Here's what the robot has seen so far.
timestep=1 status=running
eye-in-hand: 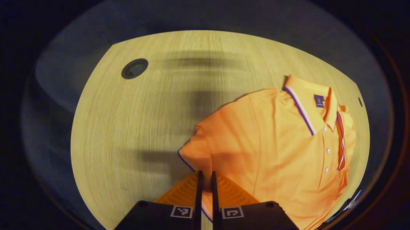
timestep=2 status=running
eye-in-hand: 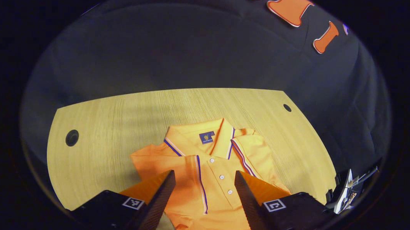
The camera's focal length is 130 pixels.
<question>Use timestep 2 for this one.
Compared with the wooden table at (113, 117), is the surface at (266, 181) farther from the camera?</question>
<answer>Nope</answer>
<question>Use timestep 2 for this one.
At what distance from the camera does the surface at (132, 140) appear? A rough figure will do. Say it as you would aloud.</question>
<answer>Twenty-six centimetres</answer>
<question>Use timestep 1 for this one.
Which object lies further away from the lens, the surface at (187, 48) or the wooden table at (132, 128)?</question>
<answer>The surface at (187, 48)</answer>
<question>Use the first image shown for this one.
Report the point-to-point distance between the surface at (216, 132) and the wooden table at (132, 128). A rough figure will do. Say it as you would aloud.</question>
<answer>Twelve centimetres</answer>
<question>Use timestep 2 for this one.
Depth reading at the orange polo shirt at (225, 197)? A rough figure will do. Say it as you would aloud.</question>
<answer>Twenty-one centimetres</answer>
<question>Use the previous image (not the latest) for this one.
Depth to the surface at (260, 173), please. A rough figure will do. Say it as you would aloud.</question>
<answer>Fourteen centimetres</answer>
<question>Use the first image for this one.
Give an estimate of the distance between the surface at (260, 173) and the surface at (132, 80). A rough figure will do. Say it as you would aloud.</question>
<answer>Twenty-seven centimetres</answer>
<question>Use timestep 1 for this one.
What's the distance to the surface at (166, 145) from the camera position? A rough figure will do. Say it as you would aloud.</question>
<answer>Fifteen centimetres</answer>
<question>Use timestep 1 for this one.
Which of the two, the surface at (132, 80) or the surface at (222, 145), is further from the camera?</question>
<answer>The surface at (132, 80)</answer>
